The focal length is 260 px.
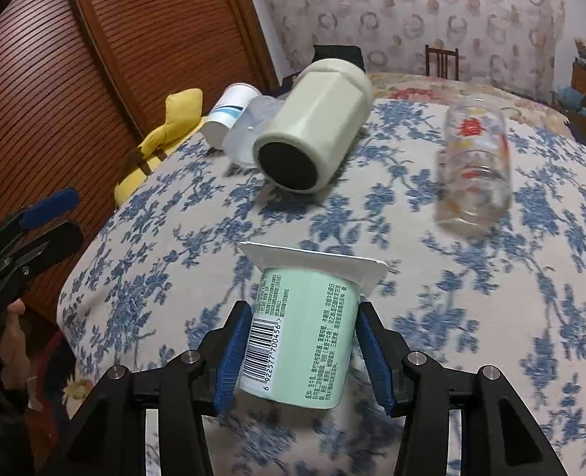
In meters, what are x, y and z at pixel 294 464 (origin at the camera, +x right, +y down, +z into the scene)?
(-0.001, 0.120, 0.100)

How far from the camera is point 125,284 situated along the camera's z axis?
219mm

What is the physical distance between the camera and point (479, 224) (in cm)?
16.0

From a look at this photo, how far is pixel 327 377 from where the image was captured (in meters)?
0.090

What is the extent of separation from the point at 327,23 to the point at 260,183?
1.978m

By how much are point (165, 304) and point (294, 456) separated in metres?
0.150

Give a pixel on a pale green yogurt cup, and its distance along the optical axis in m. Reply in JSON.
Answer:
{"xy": [304, 332], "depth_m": 0.093}

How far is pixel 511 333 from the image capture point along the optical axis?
0.107m

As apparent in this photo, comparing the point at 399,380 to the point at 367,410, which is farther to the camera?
the point at 367,410

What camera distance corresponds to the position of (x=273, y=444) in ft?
0.361

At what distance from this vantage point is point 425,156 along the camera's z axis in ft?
0.727

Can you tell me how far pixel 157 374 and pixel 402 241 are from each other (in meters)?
0.165

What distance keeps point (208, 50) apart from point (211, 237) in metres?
1.014

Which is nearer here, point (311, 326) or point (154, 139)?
point (311, 326)

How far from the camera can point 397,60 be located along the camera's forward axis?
1.471 meters

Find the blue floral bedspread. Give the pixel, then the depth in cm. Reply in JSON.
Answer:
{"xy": [521, 297], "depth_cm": 11.7}

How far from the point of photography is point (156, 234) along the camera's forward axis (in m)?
0.253

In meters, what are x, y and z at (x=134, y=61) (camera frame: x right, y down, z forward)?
(-0.526, -0.577, 0.591)

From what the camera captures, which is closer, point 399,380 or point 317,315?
point 399,380
